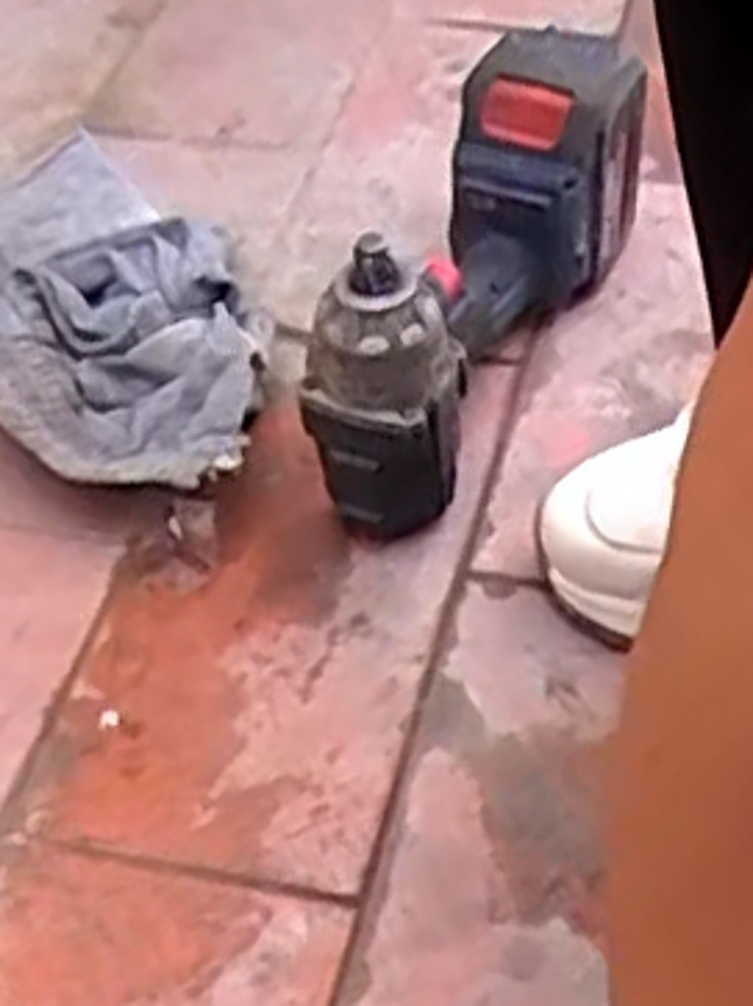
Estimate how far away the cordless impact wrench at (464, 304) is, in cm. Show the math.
Edges: (625, 46), (325, 488)
Physical size across the view ≈ 25.5 cm
Size in the image = √((625 - 325)² + (488 - 46)²) = 534 px
Focal length ≈ 1640 px
Distance = focal length · physical size / size in the image = 1640 · 25.5 / 534 = 78.3 cm
